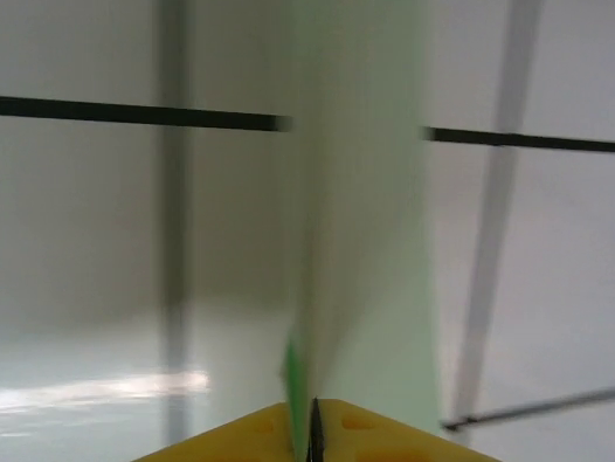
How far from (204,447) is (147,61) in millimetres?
83

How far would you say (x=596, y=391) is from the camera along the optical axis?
0.623ft

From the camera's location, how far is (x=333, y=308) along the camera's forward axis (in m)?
0.14

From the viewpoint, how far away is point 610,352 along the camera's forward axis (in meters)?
0.19

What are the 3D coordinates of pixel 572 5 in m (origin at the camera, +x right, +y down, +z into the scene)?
(0.081, -0.069, 0.145)

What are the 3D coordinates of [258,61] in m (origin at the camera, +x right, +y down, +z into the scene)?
(-0.012, -0.041, 0.115)

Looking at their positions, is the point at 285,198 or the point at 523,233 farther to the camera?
the point at 523,233

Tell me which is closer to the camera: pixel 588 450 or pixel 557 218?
pixel 557 218

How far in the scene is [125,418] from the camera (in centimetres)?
12.0

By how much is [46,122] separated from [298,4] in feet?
0.21

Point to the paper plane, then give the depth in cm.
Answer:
(375,202), 13.4 cm

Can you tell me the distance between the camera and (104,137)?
0.347 feet

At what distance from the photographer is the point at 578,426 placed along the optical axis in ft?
0.62

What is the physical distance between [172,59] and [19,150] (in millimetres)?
39

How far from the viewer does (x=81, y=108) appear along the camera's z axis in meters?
0.10

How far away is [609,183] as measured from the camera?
0.547 feet

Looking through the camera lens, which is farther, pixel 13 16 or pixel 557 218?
pixel 557 218

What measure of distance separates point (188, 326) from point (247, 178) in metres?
0.04
